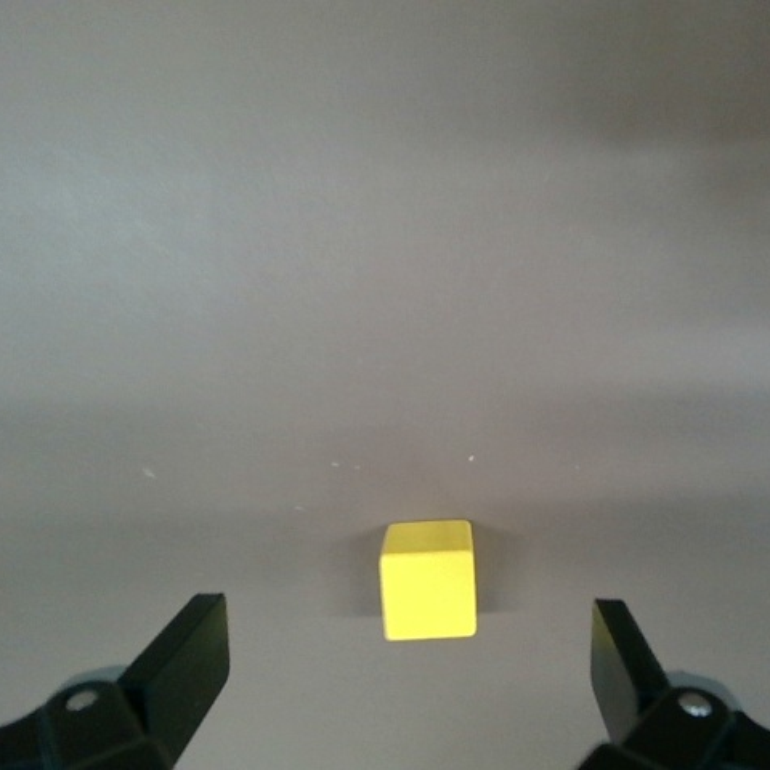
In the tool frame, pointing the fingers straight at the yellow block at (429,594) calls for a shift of 0.1 in to the left and 2.7 in down.
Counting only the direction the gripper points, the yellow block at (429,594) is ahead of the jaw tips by 6.2 in.
